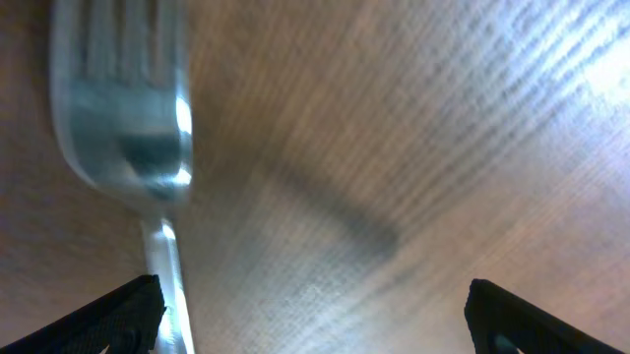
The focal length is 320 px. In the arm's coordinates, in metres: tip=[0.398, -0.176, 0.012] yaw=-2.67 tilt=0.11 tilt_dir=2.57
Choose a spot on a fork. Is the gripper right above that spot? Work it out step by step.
Fork: at (119, 80)
Spot straight below the gripper: (308, 247)
Gap right in the image: about -0.047 m
Gap up in the image: about 0.059 m
Image right, in the arm's axes = (cos(yaw), sin(yaw)) = (cos(-2.67), sin(-2.67)) = (-0.891, -0.454)
Image up, in the arm's axes = (-sin(yaw), cos(yaw)) = (0.454, -0.891)
Move = gap right * image right + gap up * image up = -0.047 * (-0.891, -0.454) + 0.059 * (0.454, -0.891) = (0.069, -0.031) m
Target = tip + move = (0.398, -0.176) + (0.069, -0.031) = (0.467, -0.207) m
Length of the move = sqrt(0.069^2 + (-0.031)^2) = 0.076 m
Lined up (within 0.02 m)? 0.076 >= 0.02, so no
